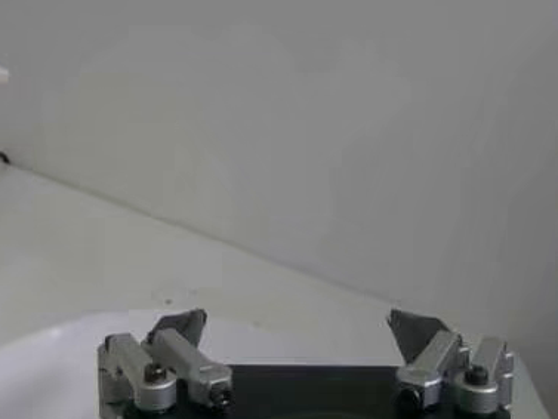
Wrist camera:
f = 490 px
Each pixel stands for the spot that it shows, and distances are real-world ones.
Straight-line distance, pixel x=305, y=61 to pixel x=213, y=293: 256 millimeters.
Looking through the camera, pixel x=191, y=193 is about 576 millimeters away.
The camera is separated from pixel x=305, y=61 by 501 millimeters.
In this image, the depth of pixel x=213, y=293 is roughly 488 millimeters.
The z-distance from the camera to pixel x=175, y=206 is 585 millimeters.
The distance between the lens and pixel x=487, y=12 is 451 millimeters.
